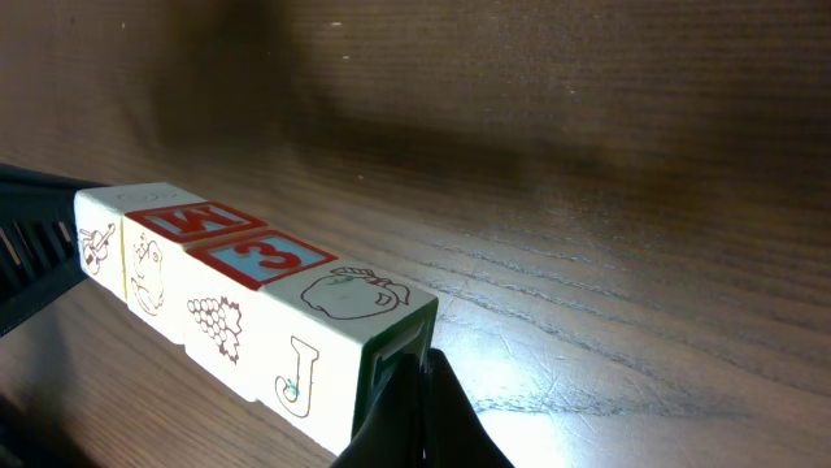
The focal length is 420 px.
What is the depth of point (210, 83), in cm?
24.1
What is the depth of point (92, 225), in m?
0.13
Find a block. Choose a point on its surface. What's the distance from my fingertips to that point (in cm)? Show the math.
Where the fingertips would meet: pixel (410, 387), depth ≈ 9.5 cm
Block: pixel (165, 229), depth ≈ 11.7 cm
Forward = object depth − fingertip depth = 11.7 − 9.5 = 2.2 cm
Right of the fingertips ≈ -6.9 cm
Down from the fingertips ≈ -3.6 cm
Distance = √(forward² + right² + down²) = √(2.2² + (-6.9)² + (-3.6)²) = 8.1 cm
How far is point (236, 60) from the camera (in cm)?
23.1
